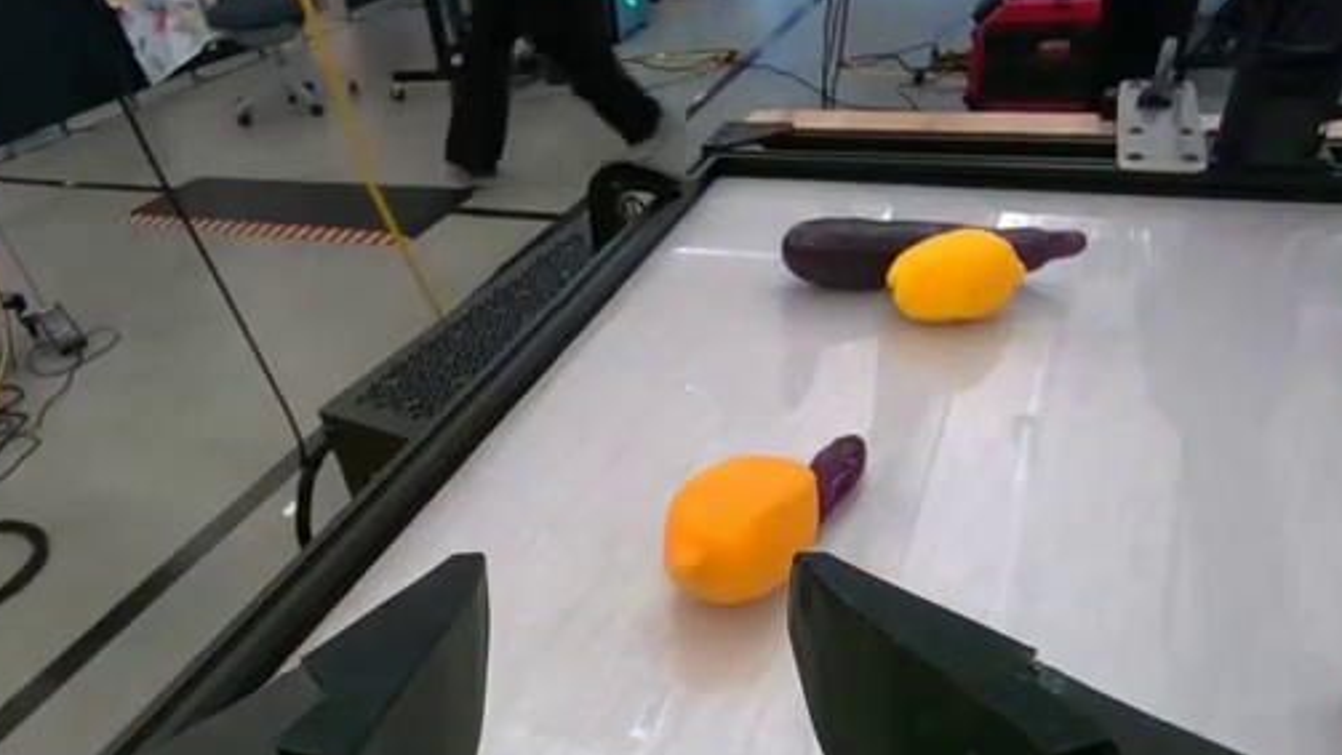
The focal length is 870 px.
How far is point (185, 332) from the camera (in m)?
2.635
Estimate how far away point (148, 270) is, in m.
3.070
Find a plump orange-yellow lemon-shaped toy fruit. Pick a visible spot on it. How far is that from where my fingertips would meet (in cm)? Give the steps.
Where the fingertips would meet: at (645, 608), depth ≈ 11.0 cm
Plump orange-yellow lemon-shaped toy fruit: at (959, 273), depth ≈ 46.3 cm
Ahead = object depth − fingertip depth = 46.3 − 11.0 = 35.3 cm
Right of the fingertips ≈ 20.2 cm
Down from the fingertips ≈ -11.8 cm
Straight-line distance = √(ahead² + right² + down²) = √(35.3² + 20.2² + (-11.8)²) = 42.3 cm
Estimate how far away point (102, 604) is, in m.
1.701
